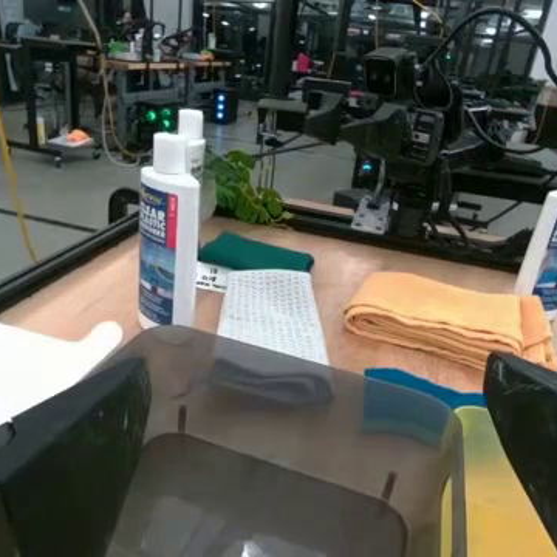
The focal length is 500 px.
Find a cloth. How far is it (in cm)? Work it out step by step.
Location: (413, 311)
Opposite edges: (350, 304), (550, 341)
Size in the image = √((550 - 350)² + (341 - 304)²) = 203 px
Real size ≈ 19.2 cm
Depth = focal length · real size / size in the image = 500 · 19.2 / 203 = 47.3 cm
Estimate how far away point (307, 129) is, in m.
0.56
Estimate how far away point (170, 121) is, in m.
4.96
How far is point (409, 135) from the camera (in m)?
0.55
